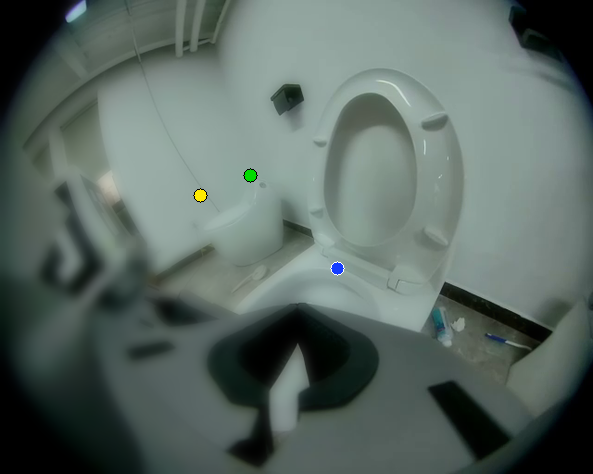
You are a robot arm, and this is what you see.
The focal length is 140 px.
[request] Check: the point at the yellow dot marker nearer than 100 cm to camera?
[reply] No
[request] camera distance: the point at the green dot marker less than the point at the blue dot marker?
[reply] No
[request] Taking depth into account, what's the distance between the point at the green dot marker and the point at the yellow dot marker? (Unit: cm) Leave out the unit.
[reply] 65.9
